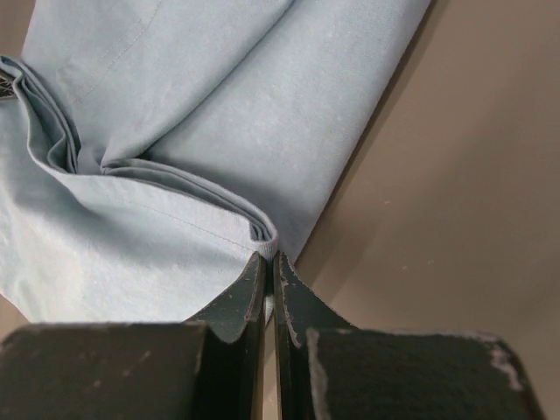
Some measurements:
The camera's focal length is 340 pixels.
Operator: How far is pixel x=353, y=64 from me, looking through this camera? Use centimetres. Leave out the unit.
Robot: 13.7
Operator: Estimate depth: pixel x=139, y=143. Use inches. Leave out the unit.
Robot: 7.4
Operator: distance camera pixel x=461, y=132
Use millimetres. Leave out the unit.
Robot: 127
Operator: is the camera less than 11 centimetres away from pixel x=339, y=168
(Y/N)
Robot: N.
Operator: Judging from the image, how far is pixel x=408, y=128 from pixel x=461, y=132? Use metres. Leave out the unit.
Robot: 0.020
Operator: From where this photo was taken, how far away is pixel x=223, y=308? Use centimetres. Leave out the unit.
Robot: 8.6
